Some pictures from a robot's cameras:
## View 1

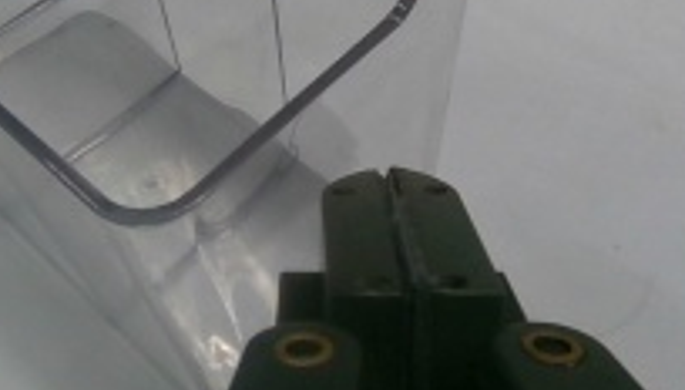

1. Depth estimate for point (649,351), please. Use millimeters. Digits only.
154
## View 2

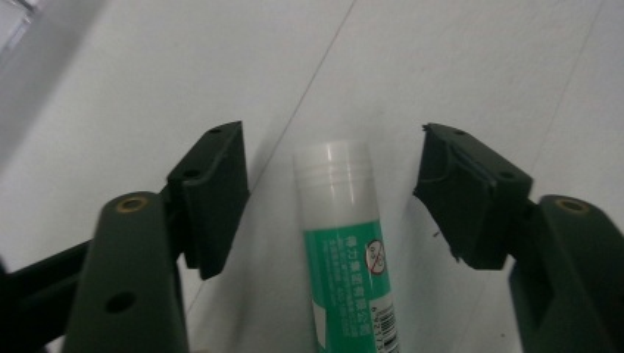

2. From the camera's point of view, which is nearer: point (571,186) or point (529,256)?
point (529,256)
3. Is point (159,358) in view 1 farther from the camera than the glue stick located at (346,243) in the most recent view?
Yes
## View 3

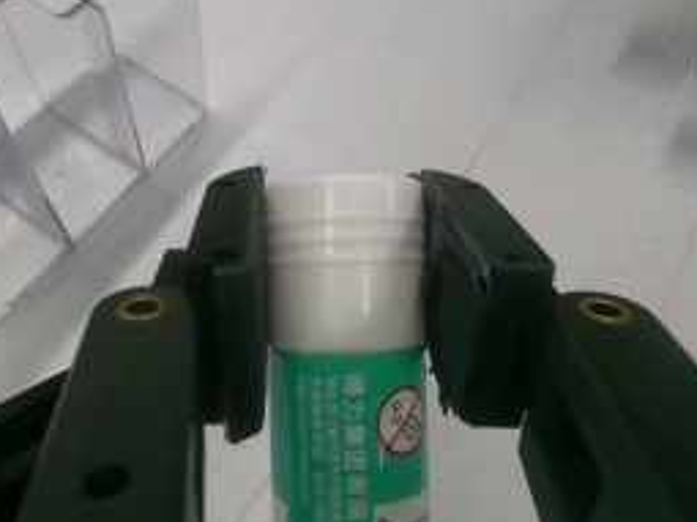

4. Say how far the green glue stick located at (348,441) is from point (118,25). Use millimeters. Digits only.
147
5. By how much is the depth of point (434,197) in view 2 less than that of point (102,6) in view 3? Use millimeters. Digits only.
66
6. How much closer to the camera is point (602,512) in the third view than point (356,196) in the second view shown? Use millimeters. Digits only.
29
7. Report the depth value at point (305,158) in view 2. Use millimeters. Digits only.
96
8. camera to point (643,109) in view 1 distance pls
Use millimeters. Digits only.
190
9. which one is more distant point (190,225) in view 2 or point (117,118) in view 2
point (117,118) in view 2
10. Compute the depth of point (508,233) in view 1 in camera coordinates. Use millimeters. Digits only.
170
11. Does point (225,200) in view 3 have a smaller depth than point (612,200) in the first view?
Yes
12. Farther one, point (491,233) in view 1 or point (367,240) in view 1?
point (491,233) in view 1
